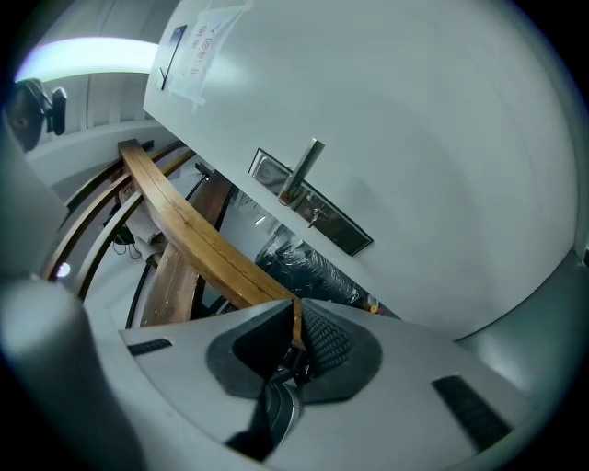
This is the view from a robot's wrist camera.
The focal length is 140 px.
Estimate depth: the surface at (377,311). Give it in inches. 36.0 in.
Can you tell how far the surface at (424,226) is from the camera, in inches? 9.1 in.
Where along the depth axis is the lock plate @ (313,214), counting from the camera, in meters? 0.320 m.
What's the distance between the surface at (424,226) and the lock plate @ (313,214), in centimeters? 24.9 cm.
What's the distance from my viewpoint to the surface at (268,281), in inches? 22.5 in.
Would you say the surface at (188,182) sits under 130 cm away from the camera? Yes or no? No.
